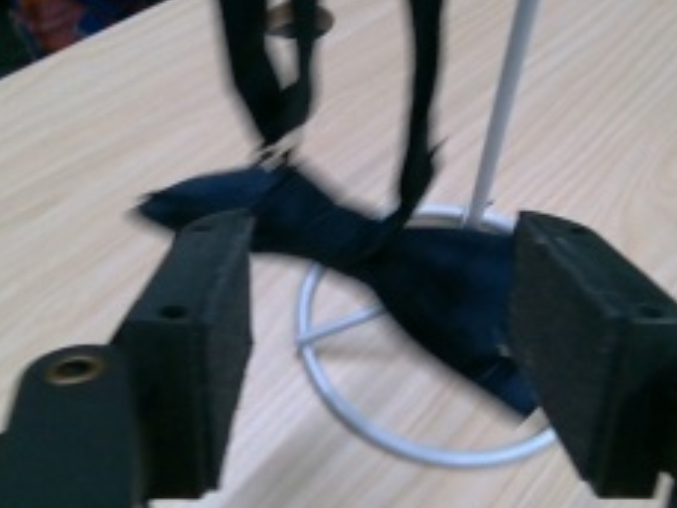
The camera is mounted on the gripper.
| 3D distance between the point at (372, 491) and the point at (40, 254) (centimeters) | 19.5 |
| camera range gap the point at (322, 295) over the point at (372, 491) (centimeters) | 5.6 |
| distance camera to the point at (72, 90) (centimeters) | 39.4 |
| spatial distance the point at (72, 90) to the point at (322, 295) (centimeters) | 21.6 |
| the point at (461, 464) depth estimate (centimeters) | 24.9 |
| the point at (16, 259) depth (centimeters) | 31.2 |
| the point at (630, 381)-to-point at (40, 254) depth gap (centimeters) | 23.6 |
